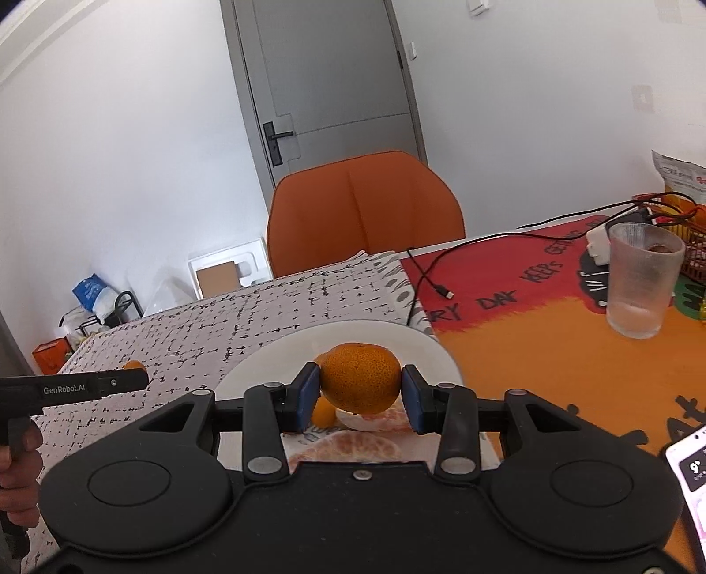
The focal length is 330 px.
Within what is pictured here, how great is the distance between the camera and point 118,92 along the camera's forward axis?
1205 millimetres

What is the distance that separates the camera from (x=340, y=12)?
126.0cm

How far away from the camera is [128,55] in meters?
1.121

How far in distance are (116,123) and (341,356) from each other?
6.703ft

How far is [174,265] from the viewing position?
5.552ft

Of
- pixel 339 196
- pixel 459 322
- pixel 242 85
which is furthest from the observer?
pixel 242 85

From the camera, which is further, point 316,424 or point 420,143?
point 420,143

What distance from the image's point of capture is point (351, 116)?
1520mm

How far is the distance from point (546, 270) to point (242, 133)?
158.3 cm

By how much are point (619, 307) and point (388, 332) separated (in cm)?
24.1

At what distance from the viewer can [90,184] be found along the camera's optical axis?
1380 mm

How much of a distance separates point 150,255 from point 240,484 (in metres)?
2.022

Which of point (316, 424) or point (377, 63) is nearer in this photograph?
point (316, 424)

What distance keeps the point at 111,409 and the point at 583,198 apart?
0.985 m

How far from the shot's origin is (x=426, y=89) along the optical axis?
4.384 feet

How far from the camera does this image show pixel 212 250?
169.9 cm

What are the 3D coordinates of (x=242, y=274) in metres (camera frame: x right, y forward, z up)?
(-0.666, 1.749, 0.095)

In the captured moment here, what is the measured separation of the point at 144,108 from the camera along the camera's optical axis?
1.295 metres

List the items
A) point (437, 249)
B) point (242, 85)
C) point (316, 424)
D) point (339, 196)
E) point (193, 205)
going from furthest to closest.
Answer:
point (193, 205), point (242, 85), point (339, 196), point (437, 249), point (316, 424)

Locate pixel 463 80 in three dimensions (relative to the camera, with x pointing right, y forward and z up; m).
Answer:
(0.371, 0.987, 0.772)

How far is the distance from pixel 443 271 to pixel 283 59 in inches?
60.10

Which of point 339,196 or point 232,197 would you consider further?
point 232,197

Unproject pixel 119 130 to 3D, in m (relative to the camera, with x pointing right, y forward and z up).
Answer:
(-1.368, 1.305, 0.904)
